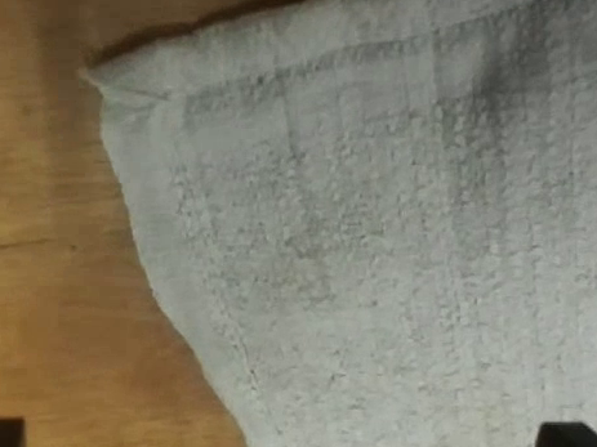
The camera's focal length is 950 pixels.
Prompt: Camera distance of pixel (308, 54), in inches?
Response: 8.9 in

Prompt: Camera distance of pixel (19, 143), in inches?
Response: 9.1 in

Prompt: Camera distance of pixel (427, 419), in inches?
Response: 11.0 in

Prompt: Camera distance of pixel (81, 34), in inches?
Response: 8.7 in

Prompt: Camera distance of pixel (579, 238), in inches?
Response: 10.0 in

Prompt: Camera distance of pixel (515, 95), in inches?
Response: 9.2 in

